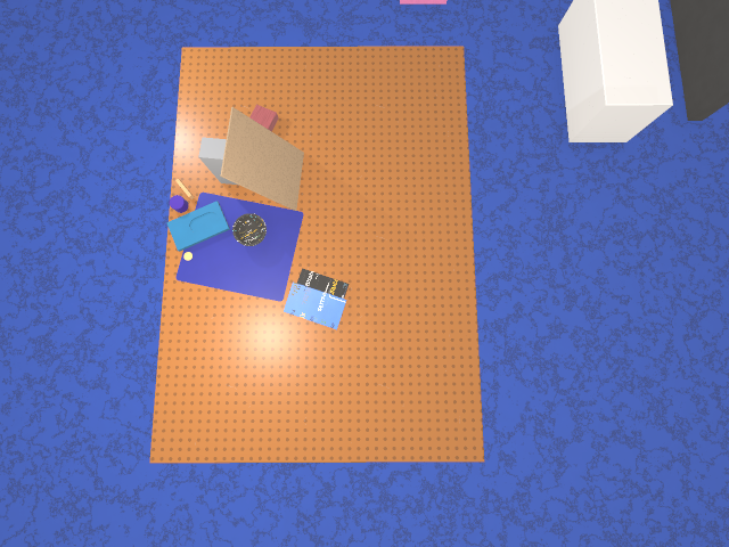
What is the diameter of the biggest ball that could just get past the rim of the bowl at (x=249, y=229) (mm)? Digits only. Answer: 82
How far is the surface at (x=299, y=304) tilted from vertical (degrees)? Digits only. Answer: 78
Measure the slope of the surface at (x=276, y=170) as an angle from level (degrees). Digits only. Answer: 56
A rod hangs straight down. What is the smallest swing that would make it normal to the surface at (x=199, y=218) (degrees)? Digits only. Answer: 6
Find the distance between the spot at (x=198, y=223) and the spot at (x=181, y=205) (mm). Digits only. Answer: 64
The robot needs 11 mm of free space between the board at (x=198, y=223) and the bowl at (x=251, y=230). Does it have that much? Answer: Yes
